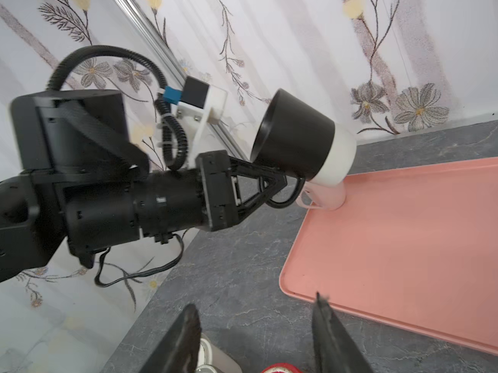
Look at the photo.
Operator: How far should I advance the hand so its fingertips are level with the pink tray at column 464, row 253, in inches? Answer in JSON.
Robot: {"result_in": 7.4}
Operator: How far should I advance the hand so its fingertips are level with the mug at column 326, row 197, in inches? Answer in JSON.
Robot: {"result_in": 14.1}
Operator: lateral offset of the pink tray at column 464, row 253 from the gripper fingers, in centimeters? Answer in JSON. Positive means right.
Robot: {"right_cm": 27.4}
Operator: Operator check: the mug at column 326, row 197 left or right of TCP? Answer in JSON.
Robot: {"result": "right"}
